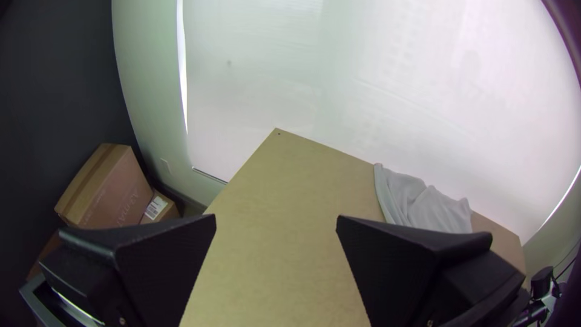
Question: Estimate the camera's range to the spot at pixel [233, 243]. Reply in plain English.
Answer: Looking through the camera, the spot at pixel [233, 243] is about 0.366m away.

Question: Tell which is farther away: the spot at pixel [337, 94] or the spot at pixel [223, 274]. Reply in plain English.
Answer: Between the spot at pixel [337, 94] and the spot at pixel [223, 274], the object deeper in the scene is the spot at pixel [337, 94].

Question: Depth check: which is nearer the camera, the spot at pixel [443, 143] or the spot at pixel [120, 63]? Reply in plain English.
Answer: Looking at the spot at pixel [443, 143] and the spot at pixel [120, 63], what sits nearer the lens is the spot at pixel [443, 143].

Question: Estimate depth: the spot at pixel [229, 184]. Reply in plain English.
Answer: By my estimate, the spot at pixel [229, 184] is 0.469m from the camera.

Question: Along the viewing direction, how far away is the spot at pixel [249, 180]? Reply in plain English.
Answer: By my estimate, the spot at pixel [249, 180] is 0.485m from the camera.

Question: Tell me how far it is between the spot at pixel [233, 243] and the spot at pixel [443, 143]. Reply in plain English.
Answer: The distance of the spot at pixel [233, 243] from the spot at pixel [443, 143] is about 0.611m.

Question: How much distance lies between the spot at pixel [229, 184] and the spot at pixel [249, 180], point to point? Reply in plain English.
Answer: Straight-line distance, the spot at pixel [229, 184] to the spot at pixel [249, 180]: 0.048m.

